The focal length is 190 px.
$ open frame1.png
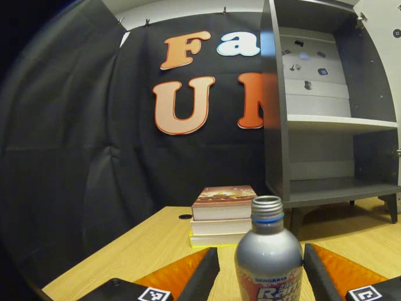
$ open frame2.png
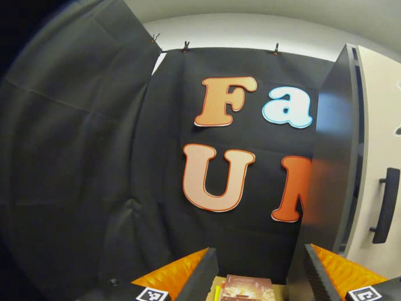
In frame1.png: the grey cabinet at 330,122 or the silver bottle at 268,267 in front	silver bottle
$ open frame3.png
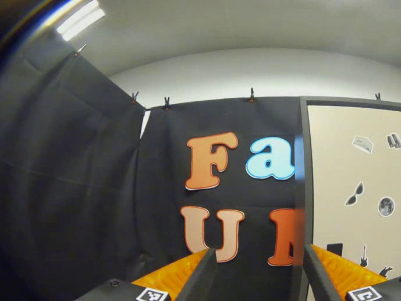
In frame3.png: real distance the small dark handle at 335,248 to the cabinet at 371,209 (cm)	12
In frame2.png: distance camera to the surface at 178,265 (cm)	11
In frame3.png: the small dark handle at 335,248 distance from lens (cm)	24
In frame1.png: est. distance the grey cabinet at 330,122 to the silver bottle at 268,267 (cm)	37
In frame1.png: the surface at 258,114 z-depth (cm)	74
